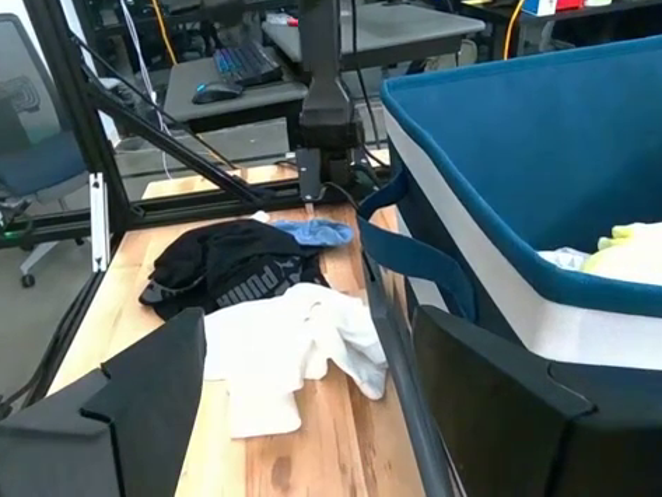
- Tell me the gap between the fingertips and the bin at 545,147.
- 37.9 cm
